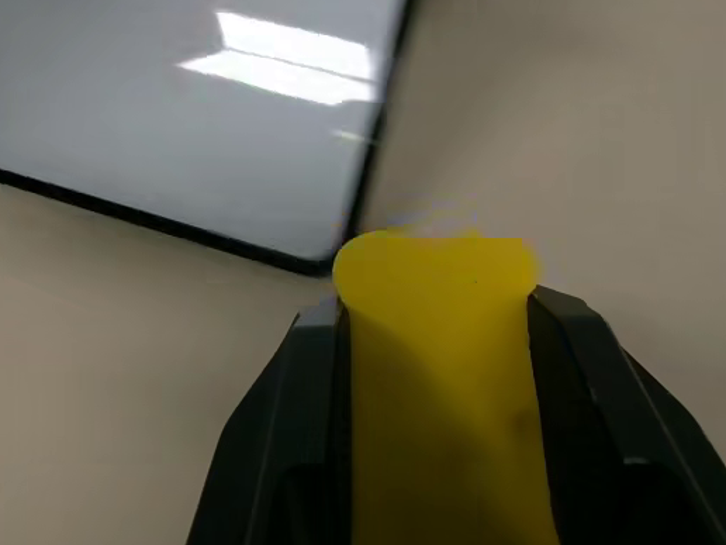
Checking: how far is the eraser near x=443, y=373 from my camera right now (cm)? 8.8 cm
How far into the scene is the point at x=674, y=445, counting from the camera (cm)? 6.1 cm
How far does the point at x=389, y=271 lie from the point of view of this shot (cm)? 9.4 cm
How far is the point at x=453, y=345 from where the picture was taken (cm)? 8.9 cm
Distance from camera to the point at x=666, y=413: does it exceed 2.6 cm? Yes
The point at x=681, y=435 and the point at x=389, y=273: which of them is farther from the lens? The point at x=389, y=273
depth of the point at x=389, y=299
Answer in cm. 9.2 cm
I'm wondering how far the point at x=389, y=271 is from the eraser near x=443, y=373. Answer in cm. 1.9 cm
